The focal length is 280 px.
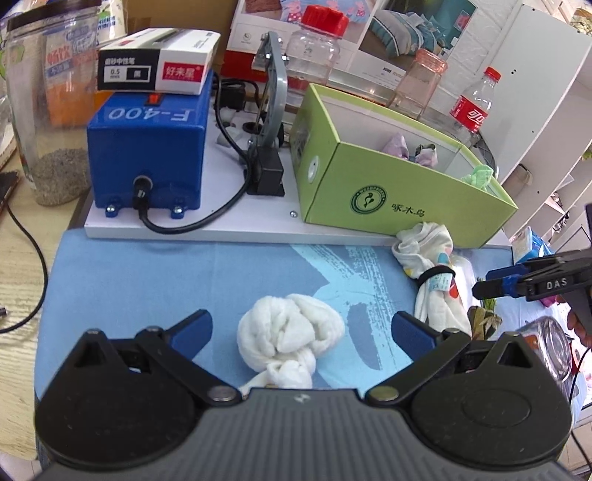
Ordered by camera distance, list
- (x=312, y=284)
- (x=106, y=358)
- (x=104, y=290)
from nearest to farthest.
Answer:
(x=106, y=358)
(x=104, y=290)
(x=312, y=284)

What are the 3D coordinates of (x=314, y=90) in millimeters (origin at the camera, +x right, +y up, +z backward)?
(11, 176, -276)

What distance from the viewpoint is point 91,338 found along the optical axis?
71mm

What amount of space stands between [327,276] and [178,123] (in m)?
0.176

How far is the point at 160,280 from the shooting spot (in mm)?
188

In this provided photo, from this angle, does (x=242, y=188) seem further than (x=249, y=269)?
Yes

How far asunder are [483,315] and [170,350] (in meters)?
0.279

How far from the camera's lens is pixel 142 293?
17.5 cm

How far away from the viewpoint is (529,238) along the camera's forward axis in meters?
0.378

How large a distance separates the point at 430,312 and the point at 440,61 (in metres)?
0.344

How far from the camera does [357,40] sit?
352 mm

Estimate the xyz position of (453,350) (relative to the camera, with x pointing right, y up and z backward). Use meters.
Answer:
(0.049, -0.035, -0.078)

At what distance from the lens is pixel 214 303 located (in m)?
0.193

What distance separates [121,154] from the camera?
0.531 feet

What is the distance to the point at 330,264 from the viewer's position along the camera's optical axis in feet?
0.840

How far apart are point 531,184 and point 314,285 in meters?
0.798

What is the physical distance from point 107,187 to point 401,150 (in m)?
0.345

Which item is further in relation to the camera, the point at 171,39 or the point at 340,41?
the point at 340,41

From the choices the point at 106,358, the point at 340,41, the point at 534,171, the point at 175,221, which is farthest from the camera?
the point at 534,171

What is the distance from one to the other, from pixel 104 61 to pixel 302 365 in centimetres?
27.6

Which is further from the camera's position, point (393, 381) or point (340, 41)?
point (340, 41)

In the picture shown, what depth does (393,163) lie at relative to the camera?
8.47 inches

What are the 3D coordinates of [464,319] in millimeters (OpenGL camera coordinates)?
(151, -69, -223)
